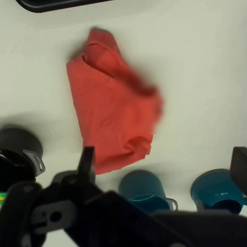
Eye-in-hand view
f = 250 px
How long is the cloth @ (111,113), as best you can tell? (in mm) 244
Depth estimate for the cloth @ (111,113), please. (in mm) 428
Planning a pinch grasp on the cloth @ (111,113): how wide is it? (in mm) 151
